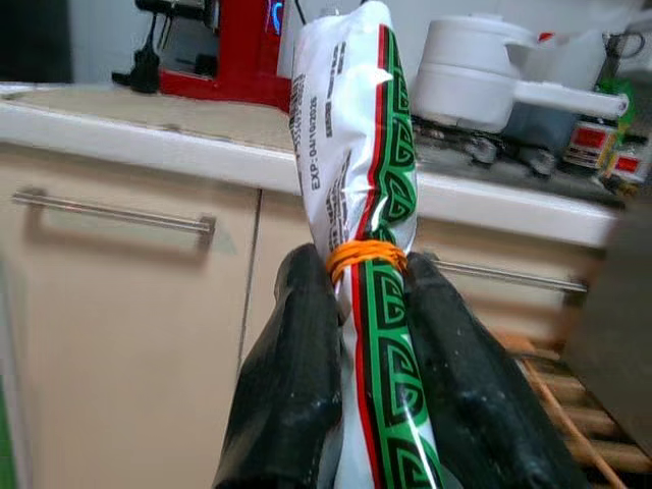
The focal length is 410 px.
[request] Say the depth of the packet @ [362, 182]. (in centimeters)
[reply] 9.3
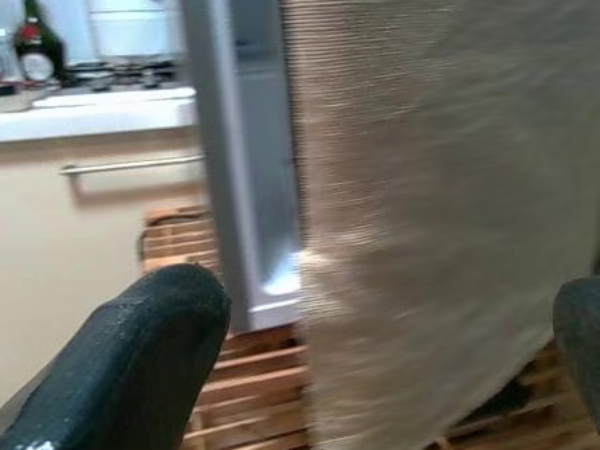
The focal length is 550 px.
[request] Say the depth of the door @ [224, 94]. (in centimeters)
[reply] 43.9
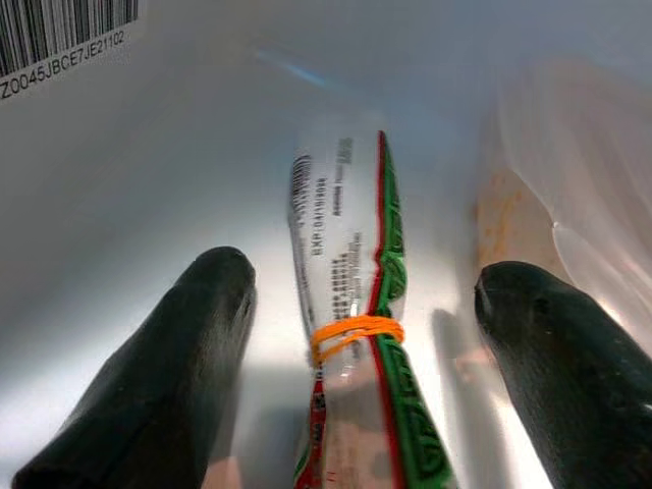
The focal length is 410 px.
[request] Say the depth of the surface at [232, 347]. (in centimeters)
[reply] 8.4
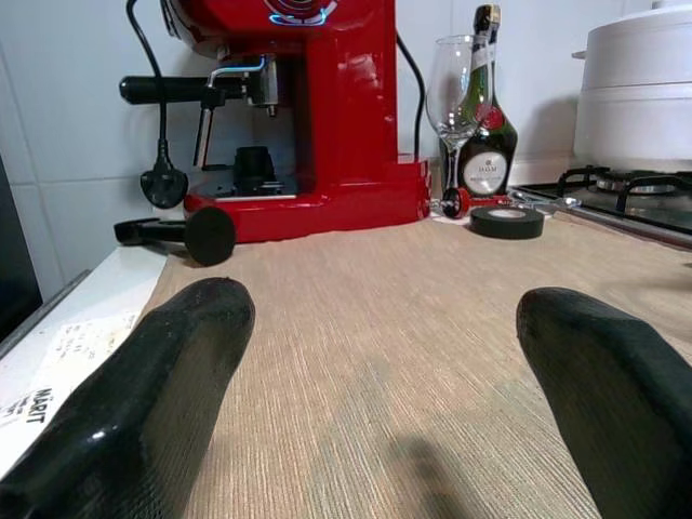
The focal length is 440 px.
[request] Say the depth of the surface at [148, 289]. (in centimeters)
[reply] 31.8
